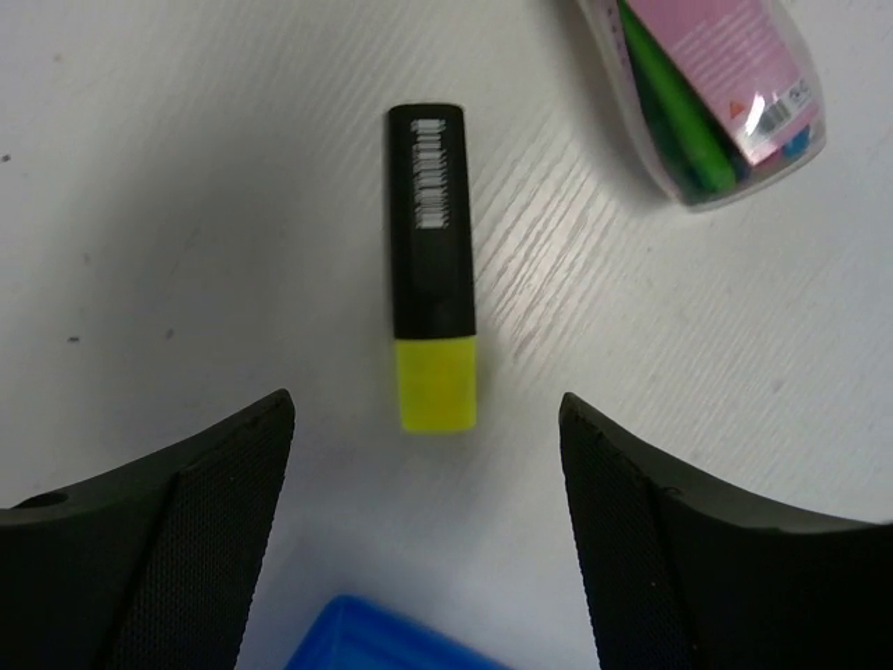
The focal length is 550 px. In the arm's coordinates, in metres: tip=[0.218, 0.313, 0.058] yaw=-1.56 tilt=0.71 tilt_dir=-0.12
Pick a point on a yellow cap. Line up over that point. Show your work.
Yellow cap: at (437, 385)
Where the gripper would land: (417, 377)
Gap right in the picture ≈ 0.006 m
Gap up in the picture ≈ -0.002 m
Picture right, in the arm's axes = (cos(yaw), sin(yaw)) = (cos(-1.56), sin(-1.56)) = (0.011, -1.000)
Picture up, in the arm's axes = (-sin(yaw), cos(yaw)) = (1.000, 0.011)
Move = gap right × picture right + gap up × picture up = 0.006 × (0.011, -1.000) + (-0.002) × (1.000, 0.011) = (-0.002, -0.006) m
Target = tip + move = (0.218, 0.313) + (-0.002, -0.006) = (0.216, 0.307) m
Length of the move = √((-0.002)² + (-0.006)²) = 0.006 m
Lined up already (within 0.02 m)? 0.006 < 0.02, so yes
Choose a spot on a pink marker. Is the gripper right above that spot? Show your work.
Pink marker: at (712, 98)
Where the gripper would land: (417, 377)
Gap right in the picture ≈ 0.075 m
Gap up in the picture ≈ 0.081 m
Picture right, in the arm's axes = (cos(yaw), sin(yaw)) = (cos(-1.56), sin(-1.56)) = (0.011, -1.000)
Picture up, in the arm's axes = (-sin(yaw), cos(yaw)) = (1.000, 0.011)
Move = gap right × picture right + gap up × picture up = 0.075 × (0.011, -1.000) + 0.081 × (1.000, 0.011) = (0.082, -0.074) m
Target = tip + move = (0.218, 0.313) + (0.082, -0.074) = (0.300, 0.239) m
Length of the move = √(0.082² + (-0.074)²) = 0.110 m
Lined up (within 0.02 m)? 0.110 ≥ 0.02, so no
